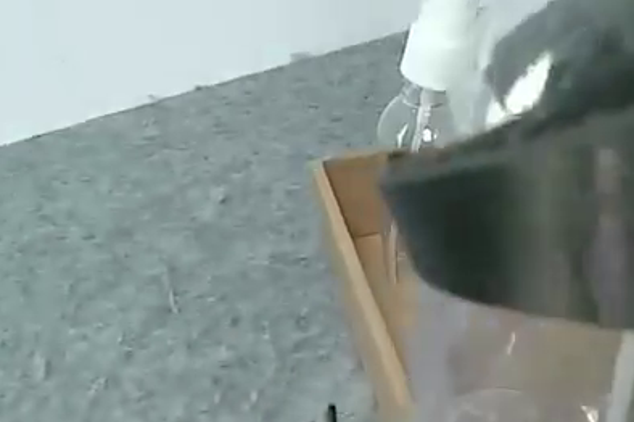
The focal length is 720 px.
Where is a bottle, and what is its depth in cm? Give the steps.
Position in the image: (415, 121)
Endpoints: (406, 47), (469, 68)
Size in the image = √((469 − 406)² + (68 − 47)²) = 66 px
Actual size ≈ 2.7 cm
Depth = focal length × actual size / size in the image = 720 × 2.7 / 66 = 29.5 cm
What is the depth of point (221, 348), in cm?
37.1
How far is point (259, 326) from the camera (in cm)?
38.1
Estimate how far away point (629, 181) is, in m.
0.055
